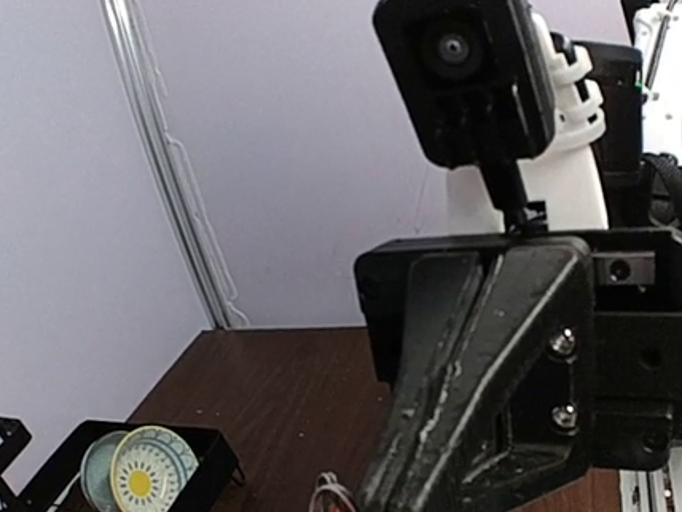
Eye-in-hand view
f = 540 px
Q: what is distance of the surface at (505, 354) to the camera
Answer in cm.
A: The surface at (505, 354) lies at roughly 10.3 cm from the camera.
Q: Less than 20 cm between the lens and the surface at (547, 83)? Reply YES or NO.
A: YES
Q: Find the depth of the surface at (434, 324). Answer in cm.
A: In this image, the depth of the surface at (434, 324) is roughly 11.9 cm.
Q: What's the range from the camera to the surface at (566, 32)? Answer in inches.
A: The depth of the surface at (566, 32) is 24.3 in.
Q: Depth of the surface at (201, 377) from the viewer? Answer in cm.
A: The surface at (201, 377) has a depth from the camera of 83.6 cm.
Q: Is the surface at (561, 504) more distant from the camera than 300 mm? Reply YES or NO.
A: YES
